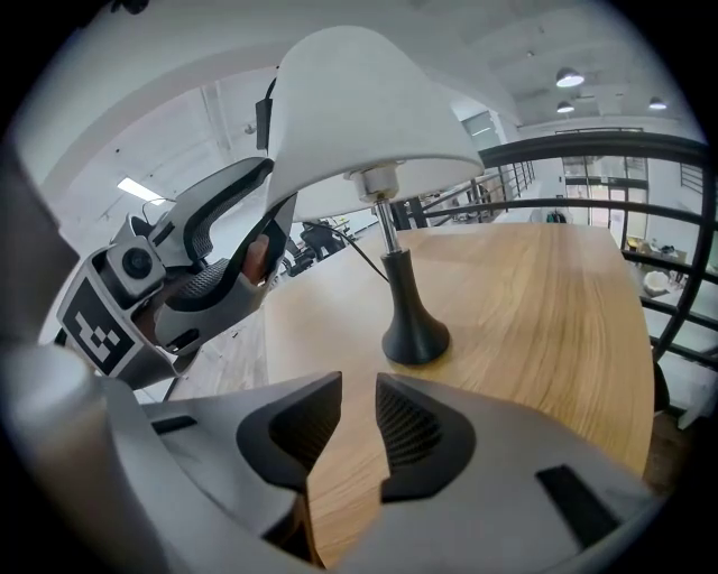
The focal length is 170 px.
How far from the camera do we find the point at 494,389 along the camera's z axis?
5.45 inches

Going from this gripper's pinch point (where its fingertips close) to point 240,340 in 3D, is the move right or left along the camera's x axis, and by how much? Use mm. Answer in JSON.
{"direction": "left", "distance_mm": 2001}

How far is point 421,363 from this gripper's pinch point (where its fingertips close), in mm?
148

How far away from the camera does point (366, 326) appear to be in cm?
33.6

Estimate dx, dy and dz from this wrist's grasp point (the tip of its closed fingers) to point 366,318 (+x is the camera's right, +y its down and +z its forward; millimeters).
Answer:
(21, 18, 253)

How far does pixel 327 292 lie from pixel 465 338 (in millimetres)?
456

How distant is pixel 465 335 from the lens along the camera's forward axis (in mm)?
218

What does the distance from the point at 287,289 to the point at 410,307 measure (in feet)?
2.394

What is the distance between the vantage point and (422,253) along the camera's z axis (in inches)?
21.23

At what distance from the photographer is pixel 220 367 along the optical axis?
1.931 meters

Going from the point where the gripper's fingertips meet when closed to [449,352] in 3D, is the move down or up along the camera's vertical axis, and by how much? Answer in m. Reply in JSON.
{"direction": "down", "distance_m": 0.038}

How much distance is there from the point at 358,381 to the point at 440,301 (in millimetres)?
207

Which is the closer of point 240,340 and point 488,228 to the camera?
point 488,228

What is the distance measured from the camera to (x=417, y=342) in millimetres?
215

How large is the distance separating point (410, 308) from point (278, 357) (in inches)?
12.25

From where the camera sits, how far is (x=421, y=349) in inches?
8.38

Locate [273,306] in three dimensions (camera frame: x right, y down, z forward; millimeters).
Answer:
(-366, 88, 670)

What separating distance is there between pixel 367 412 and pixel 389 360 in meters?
0.083

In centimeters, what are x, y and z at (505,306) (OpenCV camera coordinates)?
(23.2, 3.3, 22.0)

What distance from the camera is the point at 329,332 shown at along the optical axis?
0.367 m

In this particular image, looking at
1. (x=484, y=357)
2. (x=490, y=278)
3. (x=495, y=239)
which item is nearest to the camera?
(x=484, y=357)

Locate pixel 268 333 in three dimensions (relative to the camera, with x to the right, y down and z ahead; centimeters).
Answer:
(-27.3, 14.3, 46.5)

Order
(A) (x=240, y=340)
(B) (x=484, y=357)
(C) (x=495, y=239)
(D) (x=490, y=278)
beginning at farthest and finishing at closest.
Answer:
(A) (x=240, y=340)
(C) (x=495, y=239)
(D) (x=490, y=278)
(B) (x=484, y=357)

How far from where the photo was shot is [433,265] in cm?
44.1

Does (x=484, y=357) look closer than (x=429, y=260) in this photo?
Yes

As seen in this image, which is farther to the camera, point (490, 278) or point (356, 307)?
point (356, 307)

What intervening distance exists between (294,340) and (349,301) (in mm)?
175
